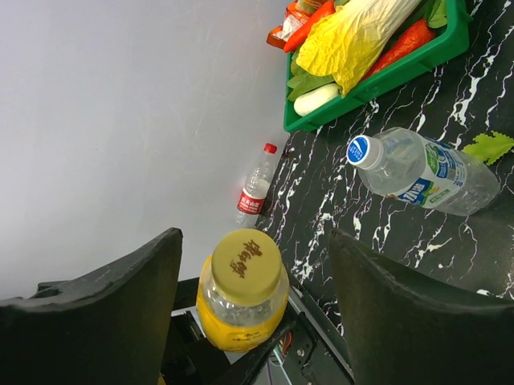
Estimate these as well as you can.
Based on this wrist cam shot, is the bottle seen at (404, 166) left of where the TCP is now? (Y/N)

N

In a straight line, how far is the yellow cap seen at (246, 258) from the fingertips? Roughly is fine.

3 cm

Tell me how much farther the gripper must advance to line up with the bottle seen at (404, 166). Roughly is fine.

13 cm

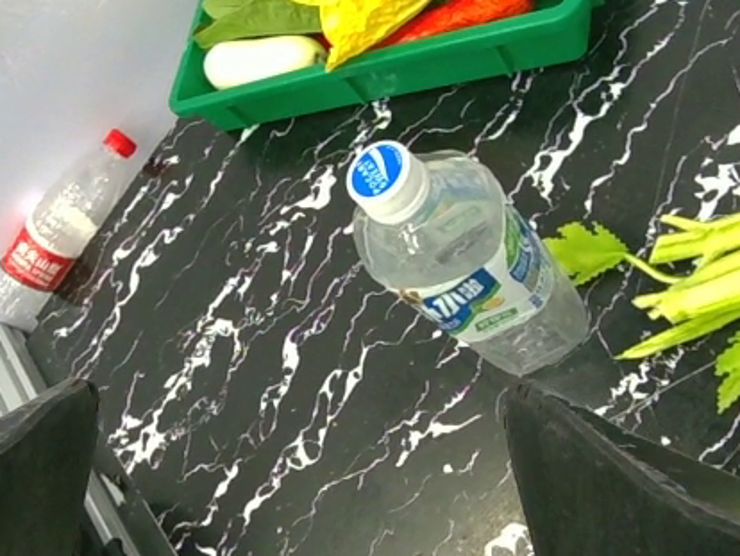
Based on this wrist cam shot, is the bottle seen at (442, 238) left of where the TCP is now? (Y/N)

N

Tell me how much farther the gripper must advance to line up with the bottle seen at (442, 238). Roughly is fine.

13 cm

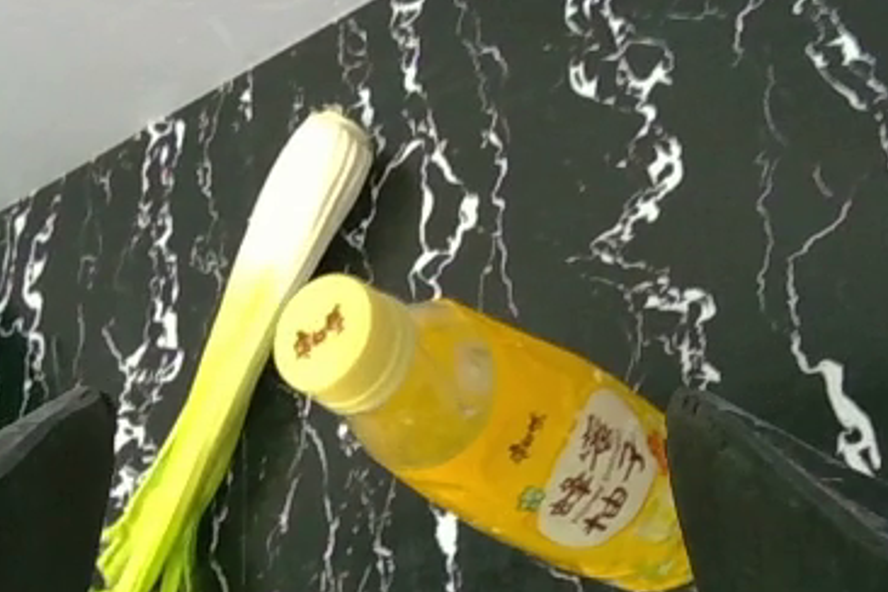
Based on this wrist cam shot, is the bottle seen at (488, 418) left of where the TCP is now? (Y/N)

N

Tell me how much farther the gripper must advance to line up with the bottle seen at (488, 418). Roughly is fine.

5 cm

